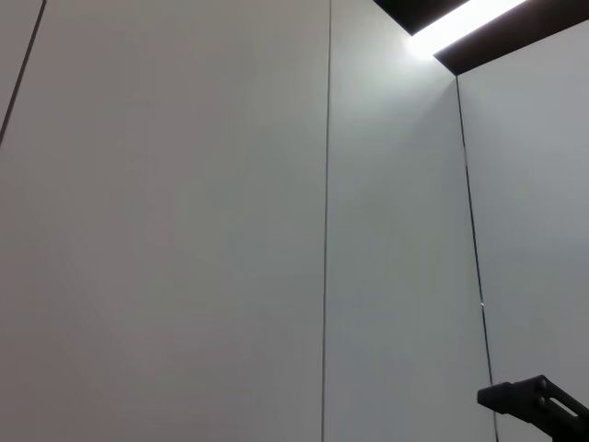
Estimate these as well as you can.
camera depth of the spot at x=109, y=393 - 45.7 cm
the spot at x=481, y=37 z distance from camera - 279.4 cm
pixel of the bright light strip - x=459, y=24
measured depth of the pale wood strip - Not found
